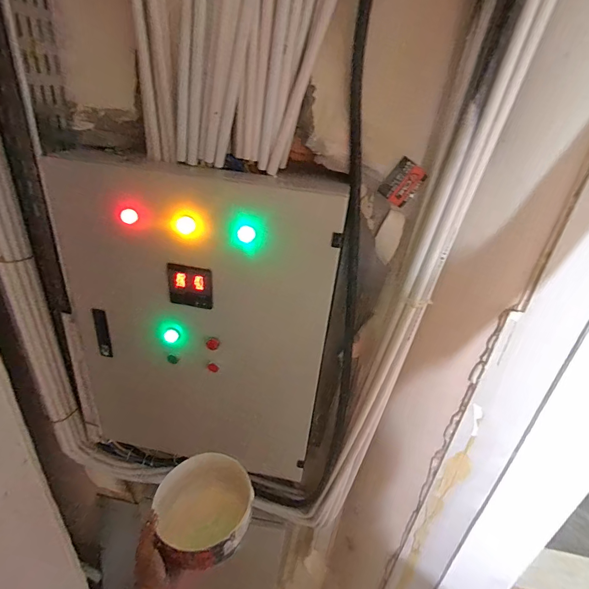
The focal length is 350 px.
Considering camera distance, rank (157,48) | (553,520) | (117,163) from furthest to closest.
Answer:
(553,520)
(117,163)
(157,48)

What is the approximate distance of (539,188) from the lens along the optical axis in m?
0.561

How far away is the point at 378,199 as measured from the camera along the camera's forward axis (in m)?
0.711

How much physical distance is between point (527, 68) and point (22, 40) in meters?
0.808

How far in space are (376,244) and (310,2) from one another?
43.0cm

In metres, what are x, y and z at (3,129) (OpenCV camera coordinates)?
(-0.613, -0.347, 0.739)

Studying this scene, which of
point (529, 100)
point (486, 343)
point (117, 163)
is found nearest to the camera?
point (529, 100)

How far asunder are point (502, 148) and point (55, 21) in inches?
32.37

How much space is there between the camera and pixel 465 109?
0.538m

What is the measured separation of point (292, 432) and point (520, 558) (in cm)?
69.8

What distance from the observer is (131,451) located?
109.7 centimetres

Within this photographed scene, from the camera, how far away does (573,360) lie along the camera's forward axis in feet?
2.234

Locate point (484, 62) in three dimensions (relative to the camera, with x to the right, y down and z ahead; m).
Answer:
(0.271, -0.331, 0.501)

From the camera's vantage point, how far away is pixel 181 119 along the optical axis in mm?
668

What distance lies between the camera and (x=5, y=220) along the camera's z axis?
78.0cm

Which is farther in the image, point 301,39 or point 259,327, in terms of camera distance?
point 259,327

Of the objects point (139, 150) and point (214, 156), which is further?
point (139, 150)

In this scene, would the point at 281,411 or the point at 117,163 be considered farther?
the point at 281,411

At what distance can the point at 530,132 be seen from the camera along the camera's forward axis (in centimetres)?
54.2

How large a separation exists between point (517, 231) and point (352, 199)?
11.60 inches

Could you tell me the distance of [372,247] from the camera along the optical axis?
2.490ft

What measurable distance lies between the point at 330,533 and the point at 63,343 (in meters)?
1.084

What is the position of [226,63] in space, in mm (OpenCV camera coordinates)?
(-113, -386, 588)
